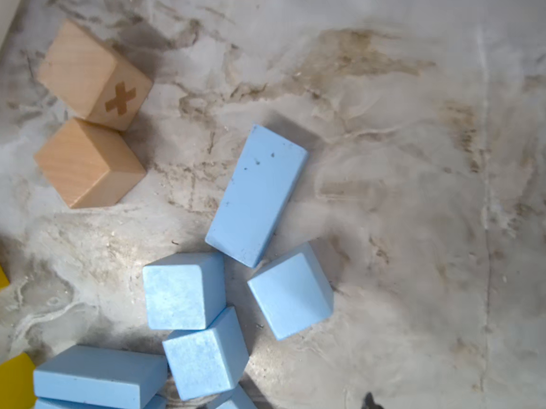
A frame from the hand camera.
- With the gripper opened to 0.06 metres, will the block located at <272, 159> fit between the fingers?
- yes
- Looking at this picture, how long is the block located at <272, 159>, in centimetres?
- I make the block located at <272, 159> about 6.0 centimetres.
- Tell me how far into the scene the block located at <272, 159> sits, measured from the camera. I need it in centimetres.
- Around 15.1 centimetres.
